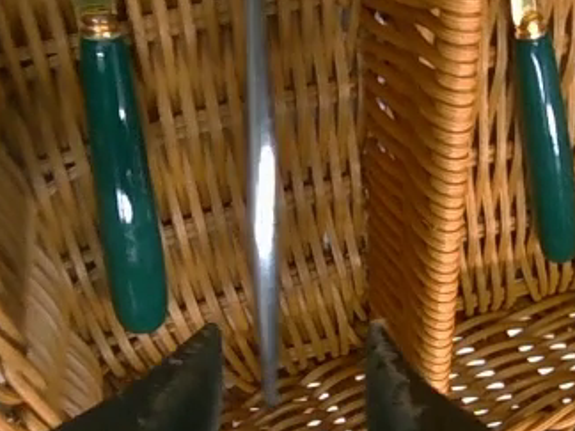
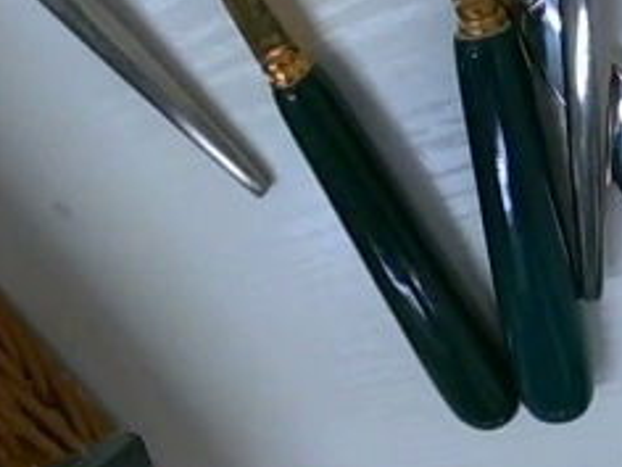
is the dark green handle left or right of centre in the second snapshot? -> Right
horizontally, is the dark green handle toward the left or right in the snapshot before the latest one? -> Left
